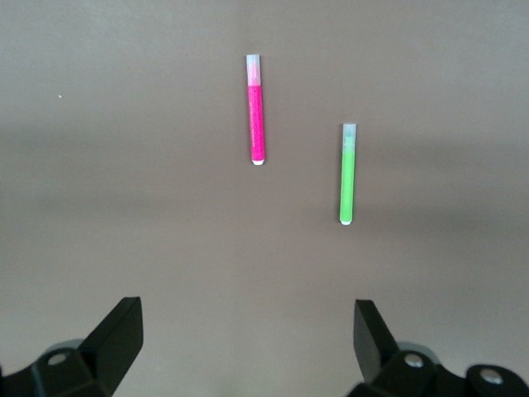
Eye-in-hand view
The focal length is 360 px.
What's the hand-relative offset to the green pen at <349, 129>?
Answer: 0.104 meters to the right; 0.086 meters up; 0.290 meters forward
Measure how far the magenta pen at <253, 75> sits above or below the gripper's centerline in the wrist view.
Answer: 0.149 meters up
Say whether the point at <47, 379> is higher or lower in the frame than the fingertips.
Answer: lower
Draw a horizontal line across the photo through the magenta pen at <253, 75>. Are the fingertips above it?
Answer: no
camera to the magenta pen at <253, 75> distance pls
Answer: 0.431 meters
